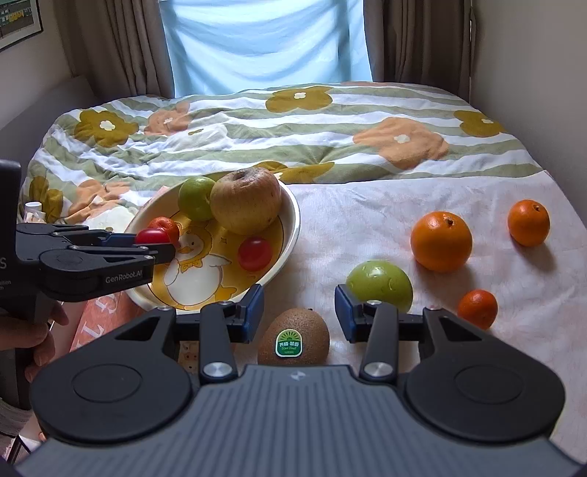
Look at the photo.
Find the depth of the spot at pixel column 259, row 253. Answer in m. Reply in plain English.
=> Roughly 0.242m.
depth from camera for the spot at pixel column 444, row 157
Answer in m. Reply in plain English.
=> About 0.679m from the camera.
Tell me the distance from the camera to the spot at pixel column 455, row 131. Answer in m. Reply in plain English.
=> Approximately 0.766m.
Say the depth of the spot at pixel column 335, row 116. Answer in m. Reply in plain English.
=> I'd estimate 0.874m.
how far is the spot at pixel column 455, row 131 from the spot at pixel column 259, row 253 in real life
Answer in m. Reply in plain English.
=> Straight line: 0.842m.
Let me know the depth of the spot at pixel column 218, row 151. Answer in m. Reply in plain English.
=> Estimated at 0.817m.
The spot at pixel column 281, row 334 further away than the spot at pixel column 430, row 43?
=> No.
